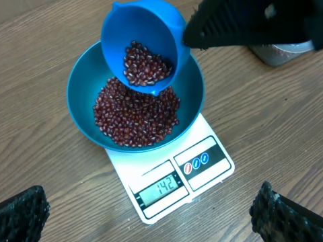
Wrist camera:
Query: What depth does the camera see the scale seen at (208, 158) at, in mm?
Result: The camera is 318 millimetres from the scale seen at (208, 158).
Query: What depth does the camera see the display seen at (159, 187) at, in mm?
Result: The camera is 302 millimetres from the display seen at (159, 187).
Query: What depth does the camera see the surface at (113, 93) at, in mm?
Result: The camera is 312 millimetres from the surface at (113, 93).
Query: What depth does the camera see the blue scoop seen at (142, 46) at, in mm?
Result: The camera is 230 millimetres from the blue scoop seen at (142, 46).
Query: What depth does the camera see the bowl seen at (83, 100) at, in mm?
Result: The camera is 292 millimetres from the bowl seen at (83, 100).
